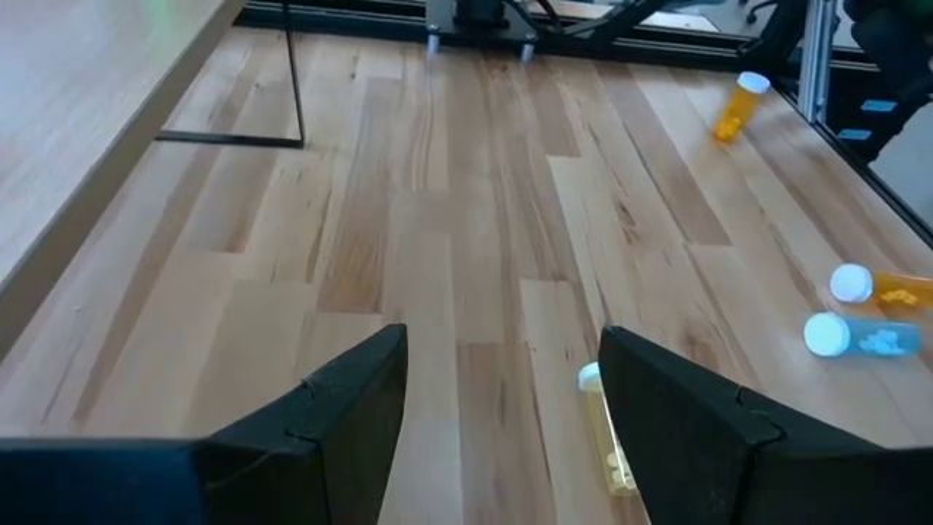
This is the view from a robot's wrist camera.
In a Cartesian frame with y pointing up over the image, would subtracting the y of the yellow bottle at column 752, row 85 from the y of the white cap at column 850, row 282 give a negative or positive number?
Negative.

If this photo were flipped upside down, would the yellow bottle at column 752, row 85 appear above the white cap at column 850, row 282?
No.

Sorting detections by x ascending, would the yellow bottle at column 752, row 85 come after or before an object sitting exactly at the image centre?
After.

